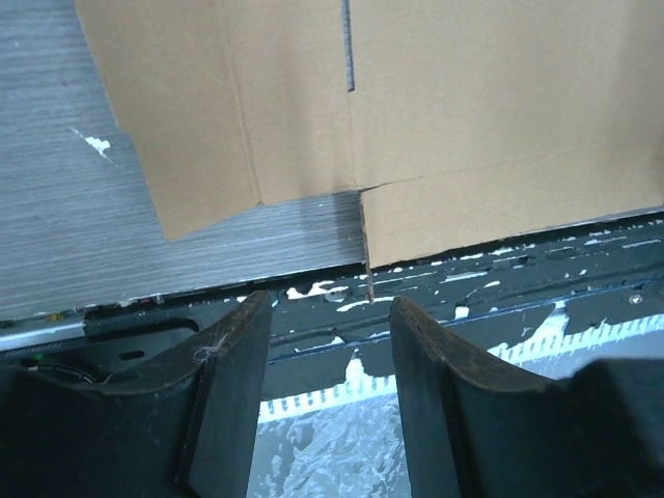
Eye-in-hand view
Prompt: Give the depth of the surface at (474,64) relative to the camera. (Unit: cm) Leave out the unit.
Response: 24

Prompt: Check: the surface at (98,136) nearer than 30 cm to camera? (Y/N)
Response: Y

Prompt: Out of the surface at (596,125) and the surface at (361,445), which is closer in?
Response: surface at (596,125)

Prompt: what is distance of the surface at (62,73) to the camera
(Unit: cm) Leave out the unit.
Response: 20

